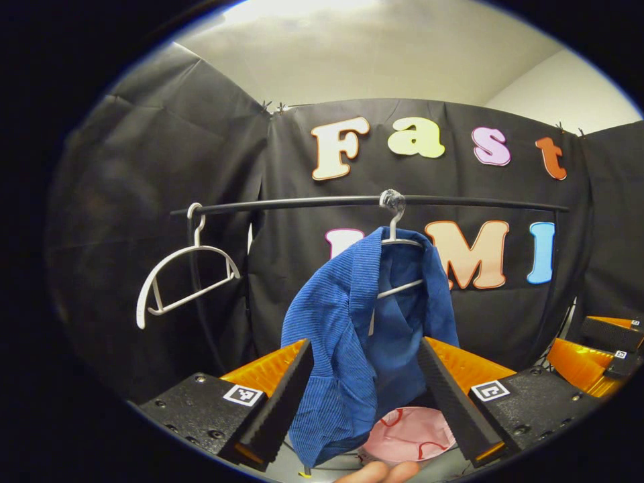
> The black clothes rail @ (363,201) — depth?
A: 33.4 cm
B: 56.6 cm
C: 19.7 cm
A
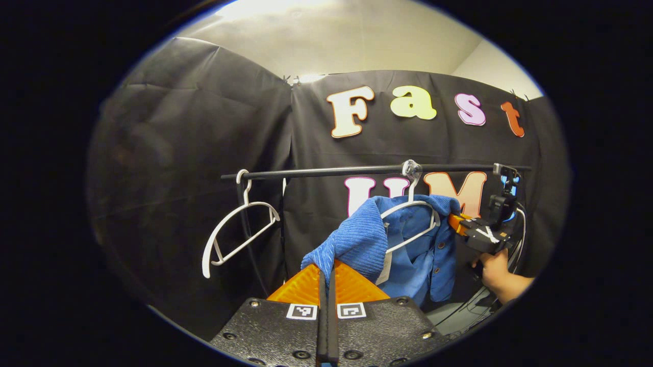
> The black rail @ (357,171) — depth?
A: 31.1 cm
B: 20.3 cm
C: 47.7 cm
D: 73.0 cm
A
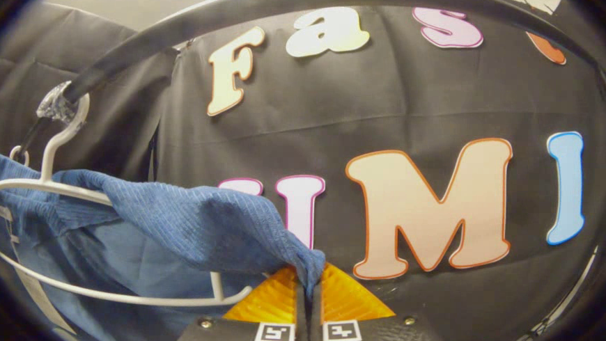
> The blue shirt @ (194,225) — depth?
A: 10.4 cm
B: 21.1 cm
A
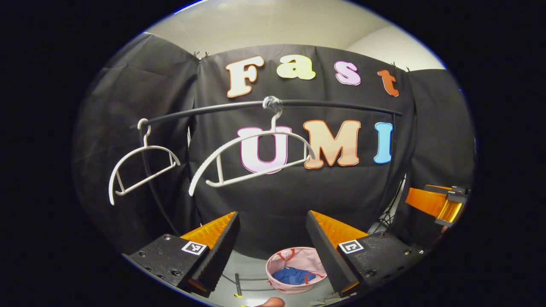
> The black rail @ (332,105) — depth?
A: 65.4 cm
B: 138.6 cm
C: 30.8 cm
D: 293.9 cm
C
